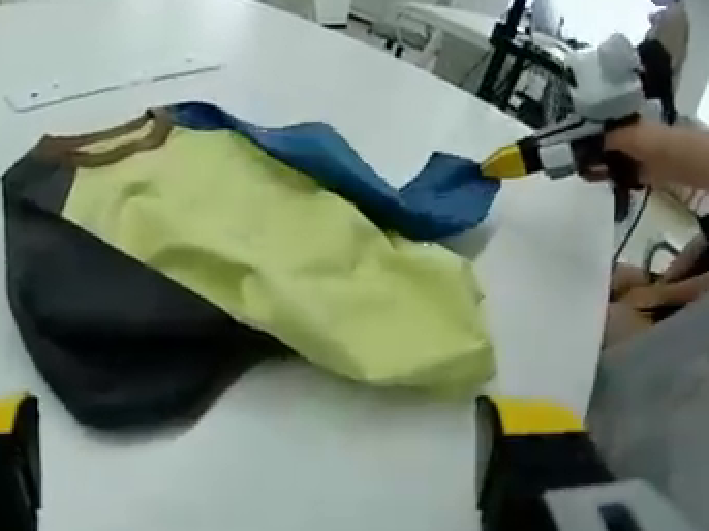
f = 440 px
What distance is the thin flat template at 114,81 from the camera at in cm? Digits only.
43.3
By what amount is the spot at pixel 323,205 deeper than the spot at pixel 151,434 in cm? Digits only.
13.6
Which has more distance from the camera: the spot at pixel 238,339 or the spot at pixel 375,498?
spot at pixel 238,339
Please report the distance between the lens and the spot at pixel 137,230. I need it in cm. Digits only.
26.0
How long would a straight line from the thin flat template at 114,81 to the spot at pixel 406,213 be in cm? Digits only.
38.0
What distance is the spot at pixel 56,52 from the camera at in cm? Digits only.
45.8
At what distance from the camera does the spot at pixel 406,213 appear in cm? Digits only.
34.8
